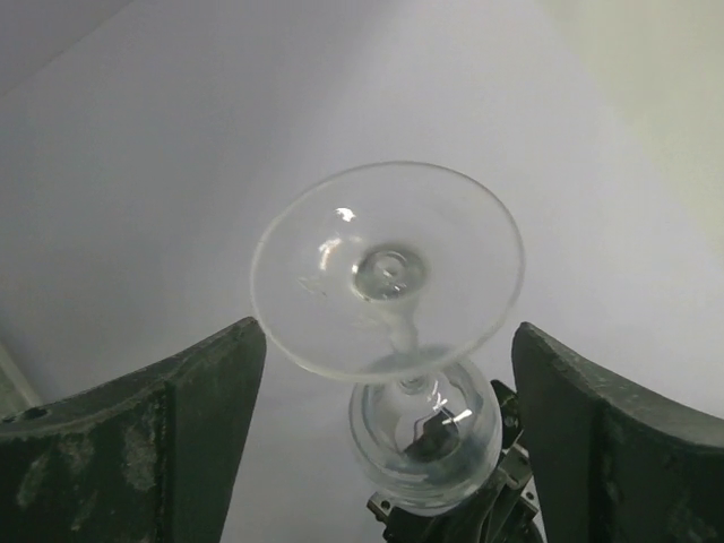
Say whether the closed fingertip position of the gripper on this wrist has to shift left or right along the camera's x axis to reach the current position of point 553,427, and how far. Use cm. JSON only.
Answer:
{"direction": "right", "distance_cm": 3.4}

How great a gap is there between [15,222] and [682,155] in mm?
997

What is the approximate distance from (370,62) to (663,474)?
68.7 cm

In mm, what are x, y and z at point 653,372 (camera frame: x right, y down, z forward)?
(395, 138, 625)

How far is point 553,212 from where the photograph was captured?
0.641 meters

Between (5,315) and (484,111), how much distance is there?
0.732 metres

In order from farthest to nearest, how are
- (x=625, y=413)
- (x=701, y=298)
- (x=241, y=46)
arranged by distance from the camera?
1. (x=241, y=46)
2. (x=701, y=298)
3. (x=625, y=413)

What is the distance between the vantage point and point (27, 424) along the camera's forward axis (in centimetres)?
7.9

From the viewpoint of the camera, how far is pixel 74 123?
0.722 meters

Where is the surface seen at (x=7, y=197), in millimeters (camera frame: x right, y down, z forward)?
(-501, -105, 735)

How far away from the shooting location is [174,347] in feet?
2.322

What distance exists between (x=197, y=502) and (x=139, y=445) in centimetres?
2.9

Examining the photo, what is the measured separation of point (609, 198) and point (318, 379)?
469mm

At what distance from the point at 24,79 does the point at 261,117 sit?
342 mm

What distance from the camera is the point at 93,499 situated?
0.232 ft

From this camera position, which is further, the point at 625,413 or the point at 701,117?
the point at 701,117

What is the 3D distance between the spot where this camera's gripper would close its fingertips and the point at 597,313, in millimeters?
579

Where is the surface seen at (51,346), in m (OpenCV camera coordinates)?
(-0.438, 0.107, 0.729)

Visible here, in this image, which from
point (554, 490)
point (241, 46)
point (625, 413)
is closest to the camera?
point (625, 413)

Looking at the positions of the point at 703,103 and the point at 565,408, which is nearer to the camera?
the point at 565,408

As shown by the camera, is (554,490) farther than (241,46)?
No

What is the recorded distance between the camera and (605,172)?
0.634 metres

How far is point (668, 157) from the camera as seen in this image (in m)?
0.718

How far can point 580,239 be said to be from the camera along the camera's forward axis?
0.637m

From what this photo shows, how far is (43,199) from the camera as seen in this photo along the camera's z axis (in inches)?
28.70

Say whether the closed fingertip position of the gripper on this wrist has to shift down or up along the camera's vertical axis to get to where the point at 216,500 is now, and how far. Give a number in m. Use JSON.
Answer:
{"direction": "down", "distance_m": 0.035}

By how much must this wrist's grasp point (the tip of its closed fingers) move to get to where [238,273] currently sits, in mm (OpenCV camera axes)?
(-177, -16, 546)
